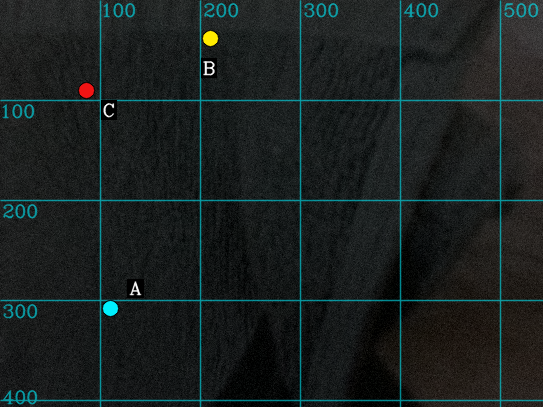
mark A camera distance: 191 mm.
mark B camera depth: 153 mm.
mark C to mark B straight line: 52 mm.
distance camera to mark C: 177 mm.
